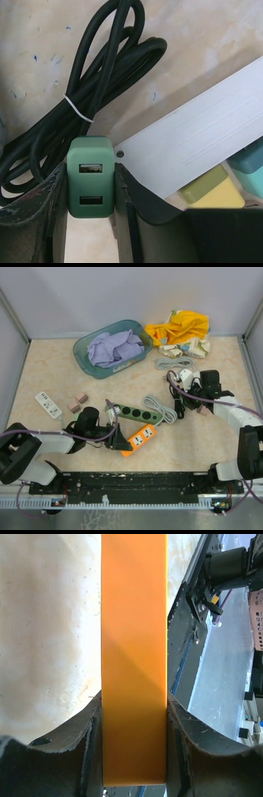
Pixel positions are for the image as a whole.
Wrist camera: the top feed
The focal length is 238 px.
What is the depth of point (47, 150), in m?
0.168
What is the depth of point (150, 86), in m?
0.203
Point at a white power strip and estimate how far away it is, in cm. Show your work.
Position in the image: (218, 131)
Edges: (200, 94), (236, 152)
Apparent span = sqrt((236 - 200)**2 + (152 - 94)**2) = 68 px
True span ~ 4.9 cm
Distance = focal length * true span / apparent span = 238 * 4.9 / 68 = 17.2 cm
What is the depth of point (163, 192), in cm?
16.4
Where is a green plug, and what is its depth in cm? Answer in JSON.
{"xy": [89, 164], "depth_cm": 12.0}
